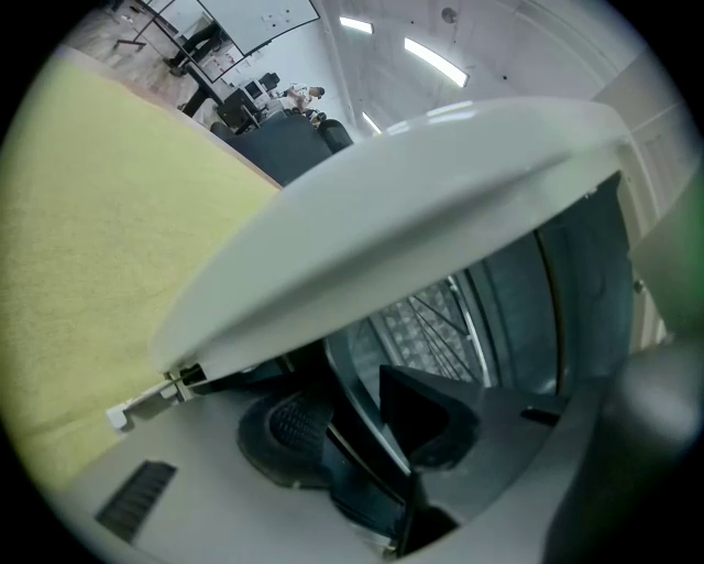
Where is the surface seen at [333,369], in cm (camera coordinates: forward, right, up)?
(8.6, -1.1, -4.7)

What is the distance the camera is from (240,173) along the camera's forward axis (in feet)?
0.728

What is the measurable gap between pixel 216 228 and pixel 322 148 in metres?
0.865

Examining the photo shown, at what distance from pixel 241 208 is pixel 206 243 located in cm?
10.2

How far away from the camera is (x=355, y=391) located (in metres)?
0.090

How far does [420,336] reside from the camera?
0.278m

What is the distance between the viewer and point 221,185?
16.8 cm

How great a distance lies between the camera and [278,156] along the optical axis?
63.3 centimetres

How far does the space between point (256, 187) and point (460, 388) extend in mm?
380

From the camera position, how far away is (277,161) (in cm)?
63.3

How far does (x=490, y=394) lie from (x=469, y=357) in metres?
0.276

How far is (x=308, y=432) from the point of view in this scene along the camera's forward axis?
0.064 meters

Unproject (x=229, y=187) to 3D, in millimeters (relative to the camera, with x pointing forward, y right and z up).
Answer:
(183, -175, 136)

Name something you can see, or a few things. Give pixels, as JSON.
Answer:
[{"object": "baking tray", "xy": [355, 389]}, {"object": "wire rack", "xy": [433, 325]}]

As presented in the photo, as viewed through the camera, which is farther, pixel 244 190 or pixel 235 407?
pixel 244 190

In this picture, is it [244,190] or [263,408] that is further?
[244,190]

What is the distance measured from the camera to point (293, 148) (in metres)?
0.658
